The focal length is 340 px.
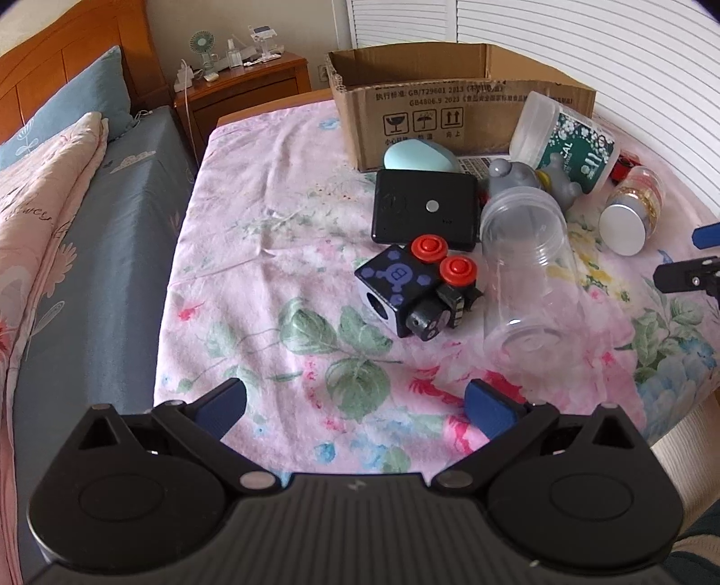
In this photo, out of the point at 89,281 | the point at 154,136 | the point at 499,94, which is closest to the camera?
the point at 499,94

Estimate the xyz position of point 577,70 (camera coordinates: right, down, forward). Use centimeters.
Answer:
(42.5, -44.6, 42.3)

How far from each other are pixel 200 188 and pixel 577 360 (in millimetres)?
349

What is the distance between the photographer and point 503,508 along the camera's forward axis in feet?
0.158

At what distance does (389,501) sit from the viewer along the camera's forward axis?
0.053m

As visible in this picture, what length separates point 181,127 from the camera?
93.5 cm

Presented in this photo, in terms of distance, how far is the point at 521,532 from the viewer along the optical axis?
0.041m

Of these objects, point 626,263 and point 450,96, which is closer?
point 626,263

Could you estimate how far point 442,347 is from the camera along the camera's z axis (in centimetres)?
17.0

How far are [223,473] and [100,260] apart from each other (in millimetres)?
512

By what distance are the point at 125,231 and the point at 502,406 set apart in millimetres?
563

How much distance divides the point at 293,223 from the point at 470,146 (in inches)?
6.65

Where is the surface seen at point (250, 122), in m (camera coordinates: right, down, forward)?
(-0.144, -0.243, 0.393)

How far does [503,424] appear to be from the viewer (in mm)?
101

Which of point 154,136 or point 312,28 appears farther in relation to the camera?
point 312,28

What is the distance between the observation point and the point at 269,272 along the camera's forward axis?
21.6cm

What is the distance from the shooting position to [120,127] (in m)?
0.778

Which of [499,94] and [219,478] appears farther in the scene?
[499,94]

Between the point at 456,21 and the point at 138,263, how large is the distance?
91.8 centimetres

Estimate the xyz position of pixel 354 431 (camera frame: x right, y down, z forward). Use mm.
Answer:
(-1, 60, 148)

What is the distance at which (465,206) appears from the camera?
0.655 feet

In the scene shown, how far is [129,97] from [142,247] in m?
0.865

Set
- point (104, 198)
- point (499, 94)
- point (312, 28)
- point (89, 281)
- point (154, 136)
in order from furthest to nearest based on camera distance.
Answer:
point (312, 28) → point (154, 136) → point (104, 198) → point (89, 281) → point (499, 94)
